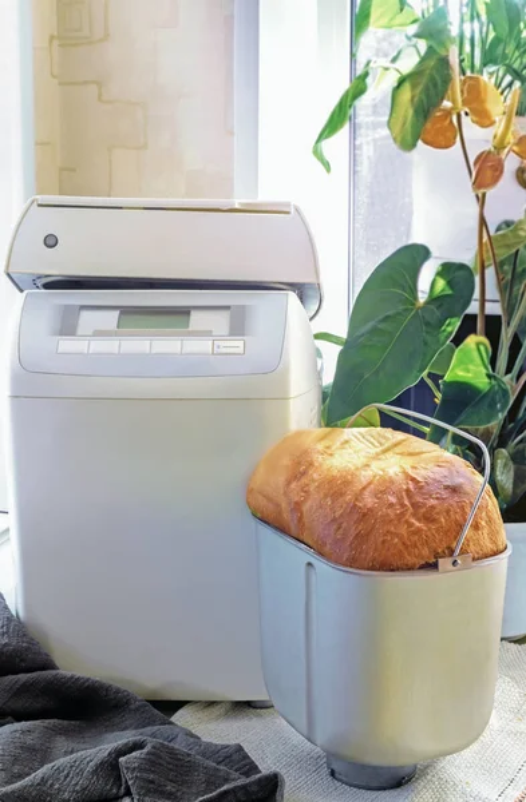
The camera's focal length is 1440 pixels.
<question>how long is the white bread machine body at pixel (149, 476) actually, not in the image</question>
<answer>Roughly 0.361 m</answer>
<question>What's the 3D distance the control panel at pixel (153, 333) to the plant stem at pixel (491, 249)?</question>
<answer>Roughly 0.338 m</answer>
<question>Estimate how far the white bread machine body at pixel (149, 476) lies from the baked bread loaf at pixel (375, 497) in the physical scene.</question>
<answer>Roughly 0.213 m</answer>
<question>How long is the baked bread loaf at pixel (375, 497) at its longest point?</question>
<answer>Roughly 0.167 m</answer>
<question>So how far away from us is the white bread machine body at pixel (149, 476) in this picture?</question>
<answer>Roughly 1.076 m</answer>
